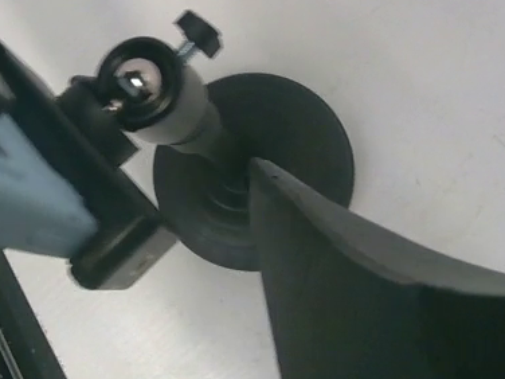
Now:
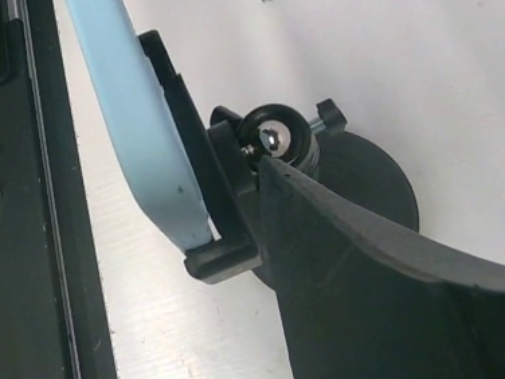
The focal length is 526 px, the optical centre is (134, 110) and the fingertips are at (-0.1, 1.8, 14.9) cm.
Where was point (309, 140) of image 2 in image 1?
[181, 68]
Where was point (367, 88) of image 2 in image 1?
[252, 22]
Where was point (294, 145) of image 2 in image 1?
[167, 80]
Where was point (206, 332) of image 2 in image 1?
[175, 345]
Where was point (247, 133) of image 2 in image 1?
[107, 87]
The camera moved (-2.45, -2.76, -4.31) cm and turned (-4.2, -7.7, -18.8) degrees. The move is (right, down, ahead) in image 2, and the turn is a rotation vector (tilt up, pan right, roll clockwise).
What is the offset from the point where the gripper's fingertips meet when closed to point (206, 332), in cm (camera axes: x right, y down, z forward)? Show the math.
In image 1: (175, 345)
Lens distortion: small
With the camera's turn undone = (175, 345) rotated by (4.2, 7.7, 18.8) degrees = (173, 315)
Disparity in x = 173 - 206 = -33 px
Pixels from centre = 173 - 134 = 39 px
Depth = (focal length * move right - pixels from centre * move ahead) / disparity = (526 * (-2.45) - 39 * (-4.31)) / (-33) = (-1288.7 - (-168.09)) / (-33) = -1120.61 / (-33) = 34.0 cm
Right of the camera = (x - centre x) * depth / focal length = (206 - 134) * 34.0 / 526 = 4.7 cm
Down from the camera = (y - centre y) * depth / focal length = (332 - 110) * 34.0 / 526 = 14.3 cm
From the fingertips = (right, down, depth) - fingertips = (4.7, 14.3, 34.0) - (-0.1, 1.8, 14.9) = (4.8, 12.5, 19.1) cm
Is that point where the fingertips would close? no
